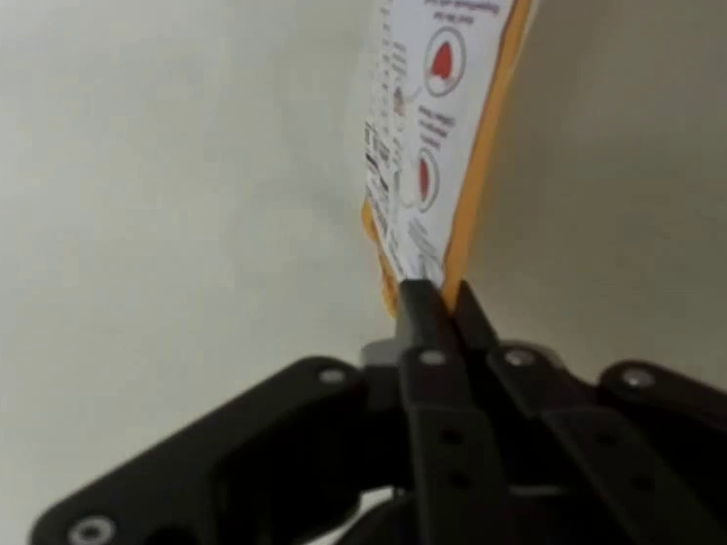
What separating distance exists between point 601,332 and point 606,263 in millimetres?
23

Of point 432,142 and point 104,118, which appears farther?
point 104,118

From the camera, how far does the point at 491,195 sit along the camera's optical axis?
10.81 inches

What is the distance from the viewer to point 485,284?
0.27 m

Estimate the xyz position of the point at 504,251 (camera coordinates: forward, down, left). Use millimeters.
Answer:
(269, -8, -51)

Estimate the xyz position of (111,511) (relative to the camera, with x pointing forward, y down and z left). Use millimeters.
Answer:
(87, 29, 31)

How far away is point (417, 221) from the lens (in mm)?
173

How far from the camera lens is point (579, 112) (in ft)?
0.85

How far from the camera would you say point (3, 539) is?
0.43 meters

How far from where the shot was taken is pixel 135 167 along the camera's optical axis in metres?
0.40

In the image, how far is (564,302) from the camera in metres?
0.25

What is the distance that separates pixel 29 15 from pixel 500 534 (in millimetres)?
538

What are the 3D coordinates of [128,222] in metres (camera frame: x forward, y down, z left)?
(0.398, -0.029, 0.134)

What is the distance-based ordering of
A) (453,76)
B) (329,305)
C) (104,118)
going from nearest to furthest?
(453,76) < (329,305) < (104,118)

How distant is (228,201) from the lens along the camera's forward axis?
0.35m

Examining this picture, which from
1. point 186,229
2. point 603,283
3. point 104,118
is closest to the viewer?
point 603,283

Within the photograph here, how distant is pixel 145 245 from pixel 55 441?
0.13 meters

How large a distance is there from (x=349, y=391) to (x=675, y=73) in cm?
18.5

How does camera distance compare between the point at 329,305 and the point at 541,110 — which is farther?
the point at 329,305

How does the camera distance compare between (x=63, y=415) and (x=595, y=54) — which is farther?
(x=63, y=415)

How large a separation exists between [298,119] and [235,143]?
1.65 inches

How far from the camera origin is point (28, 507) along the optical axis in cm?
41.8

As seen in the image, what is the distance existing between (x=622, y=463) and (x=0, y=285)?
46.8 cm
